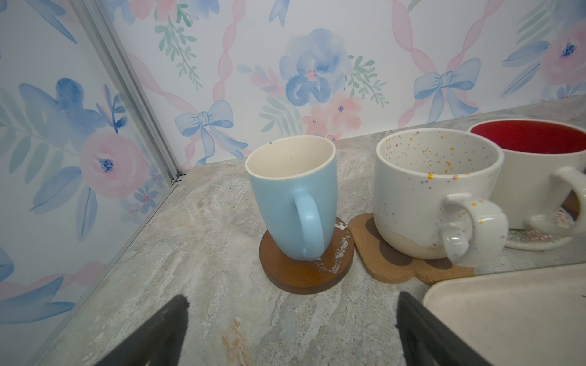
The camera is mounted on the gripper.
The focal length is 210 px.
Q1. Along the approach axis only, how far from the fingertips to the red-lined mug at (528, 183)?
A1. 9.8 centimetres more.

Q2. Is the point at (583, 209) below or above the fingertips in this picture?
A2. In the picture, the point at (583, 209) is above the fingertips.

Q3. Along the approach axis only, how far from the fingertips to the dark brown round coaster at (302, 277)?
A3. 8.3 centimetres more.

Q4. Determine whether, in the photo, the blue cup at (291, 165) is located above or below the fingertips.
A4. The blue cup at (291, 165) appears above the fingertips in the photo.

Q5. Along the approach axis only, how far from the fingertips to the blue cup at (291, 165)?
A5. 15.5 centimetres more.

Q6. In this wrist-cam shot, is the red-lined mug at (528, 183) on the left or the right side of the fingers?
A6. Looks like right.

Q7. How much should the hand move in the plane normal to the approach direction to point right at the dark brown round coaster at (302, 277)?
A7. To center the dark brown round coaster at (302, 277) on the tool axis, the gripper moves 1.5 centimetres to the right and 7.8 centimetres down.

